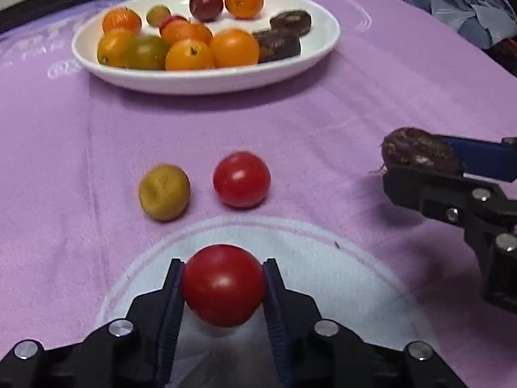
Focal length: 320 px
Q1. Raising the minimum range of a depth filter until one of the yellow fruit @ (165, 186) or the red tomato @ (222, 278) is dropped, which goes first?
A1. The red tomato

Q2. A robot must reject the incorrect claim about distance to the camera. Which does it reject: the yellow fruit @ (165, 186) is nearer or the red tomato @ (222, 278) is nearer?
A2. The yellow fruit is nearer

